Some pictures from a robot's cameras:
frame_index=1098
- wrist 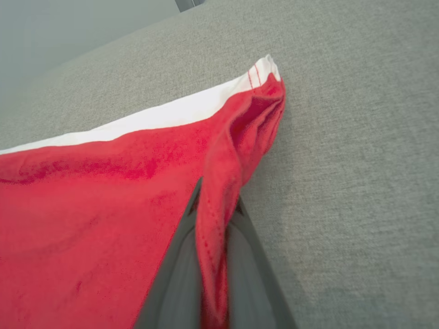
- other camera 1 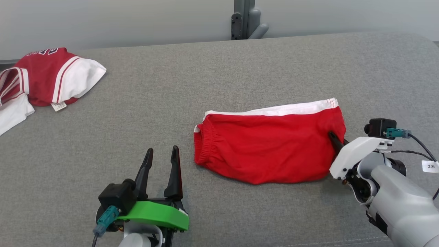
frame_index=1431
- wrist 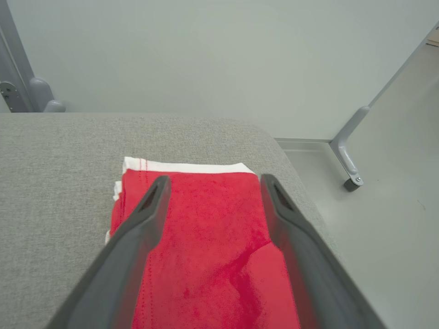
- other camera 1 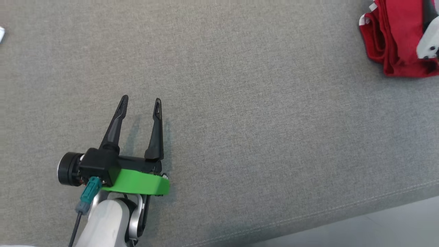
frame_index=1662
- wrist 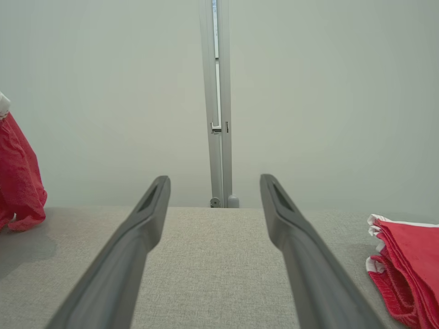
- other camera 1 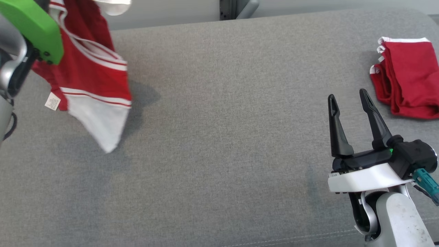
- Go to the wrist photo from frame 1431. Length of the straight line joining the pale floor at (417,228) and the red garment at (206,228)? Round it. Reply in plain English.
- About 83 cm apart.
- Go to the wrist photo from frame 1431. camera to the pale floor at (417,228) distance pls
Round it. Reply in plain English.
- About 72 cm from the camera.
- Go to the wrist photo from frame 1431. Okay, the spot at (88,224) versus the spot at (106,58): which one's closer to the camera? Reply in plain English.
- The spot at (88,224) is closest.
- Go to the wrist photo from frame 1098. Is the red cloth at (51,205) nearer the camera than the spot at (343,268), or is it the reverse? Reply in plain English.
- The spot at (343,268), it seems.
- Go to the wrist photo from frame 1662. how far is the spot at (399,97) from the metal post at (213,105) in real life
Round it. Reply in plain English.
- It's about 47 cm.
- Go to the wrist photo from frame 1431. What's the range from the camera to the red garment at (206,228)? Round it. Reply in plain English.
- About 18 cm.
